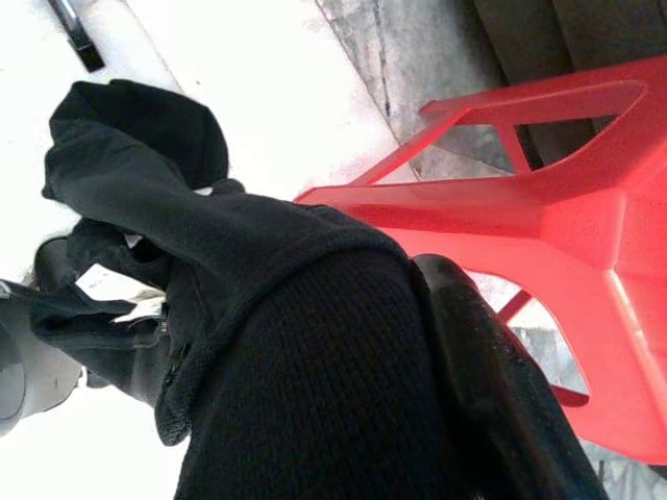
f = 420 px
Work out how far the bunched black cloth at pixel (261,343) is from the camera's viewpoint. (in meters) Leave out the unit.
0.066
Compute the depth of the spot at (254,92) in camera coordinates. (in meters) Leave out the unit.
0.620
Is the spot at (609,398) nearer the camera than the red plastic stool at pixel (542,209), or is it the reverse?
red plastic stool at pixel (542,209)
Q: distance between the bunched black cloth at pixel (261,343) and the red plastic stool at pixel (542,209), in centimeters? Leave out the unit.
29.6
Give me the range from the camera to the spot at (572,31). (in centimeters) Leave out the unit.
53.0
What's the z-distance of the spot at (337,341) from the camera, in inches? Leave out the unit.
2.4
